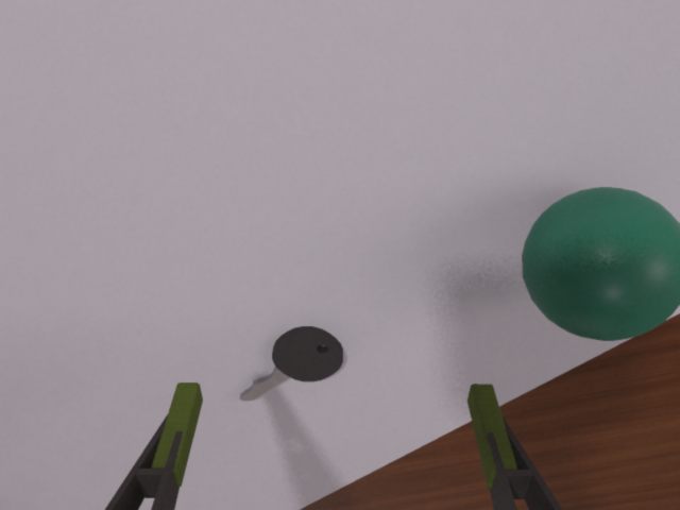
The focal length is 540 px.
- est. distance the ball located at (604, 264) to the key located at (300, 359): 0.105 meters
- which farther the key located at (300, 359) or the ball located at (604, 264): the key
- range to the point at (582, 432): 0.219 meters
